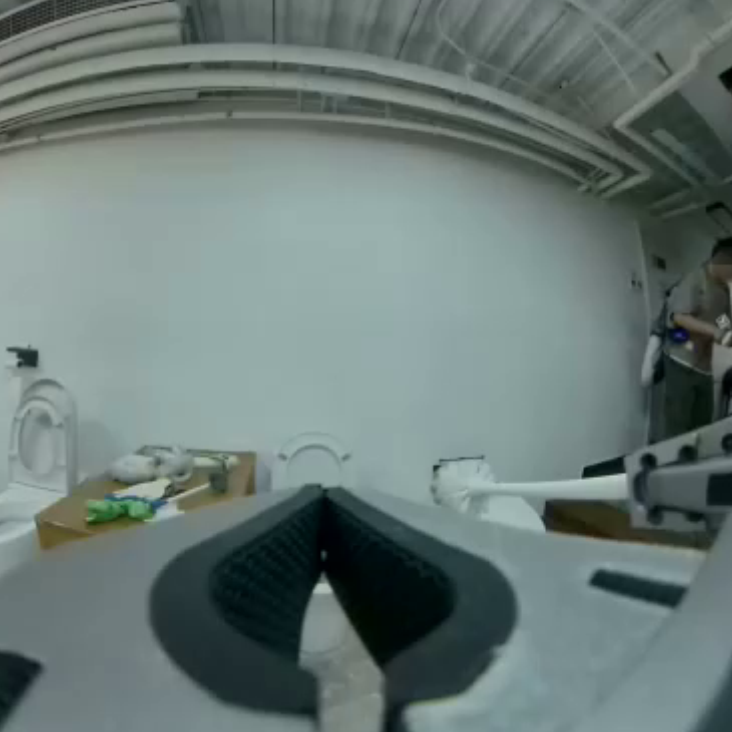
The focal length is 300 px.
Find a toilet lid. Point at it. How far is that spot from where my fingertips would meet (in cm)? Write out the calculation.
Where the fingertips would meet: pixel (347, 475), depth ≈ 11.0 cm
Toilet lid: pixel (313, 456), depth ≈ 126.1 cm
Forward = object depth - fingertip depth = 126.1 - 11.0 = 115.1 cm
Right of the fingertips ≈ -6.6 cm
Down from the fingertips ≈ 46.7 cm
Total distance = √(forward² + right² + down²) = √(115.1² + (-6.6)² + 46.7²) = 124.4 cm
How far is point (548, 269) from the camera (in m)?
1.769
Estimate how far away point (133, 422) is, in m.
1.375
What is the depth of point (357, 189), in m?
1.625
